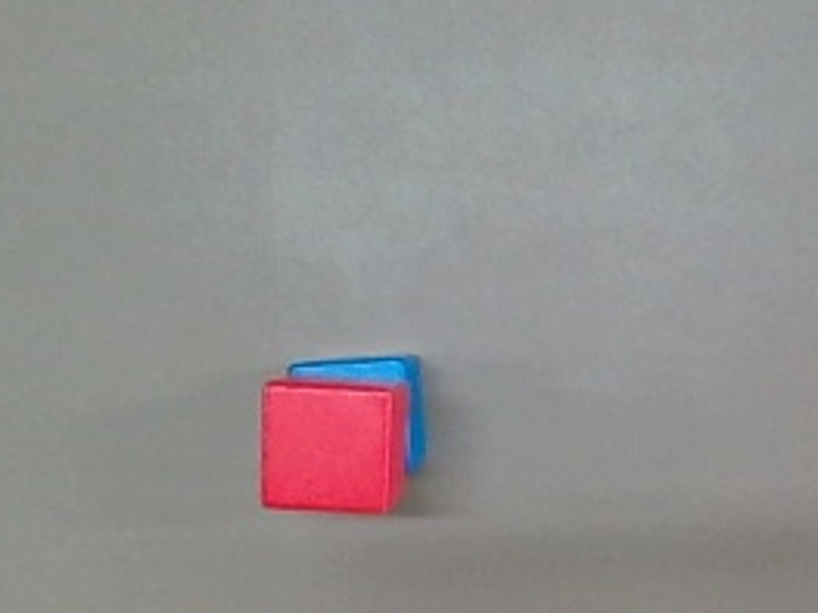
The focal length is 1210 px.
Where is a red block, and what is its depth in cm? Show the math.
Pixel: (334, 437)
Edges: (262, 446), (405, 446)
Apparent size = 405 - 262 = 143 px
Real size ≈ 5.3 cm
Distance = focal length × real size / apparent size = 1210 × 5.3 / 143 = 44.8 cm
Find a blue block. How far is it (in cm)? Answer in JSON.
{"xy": [390, 365], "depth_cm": 50.3}
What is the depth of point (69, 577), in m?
0.563
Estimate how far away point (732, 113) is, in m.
0.533
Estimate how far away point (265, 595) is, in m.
0.564
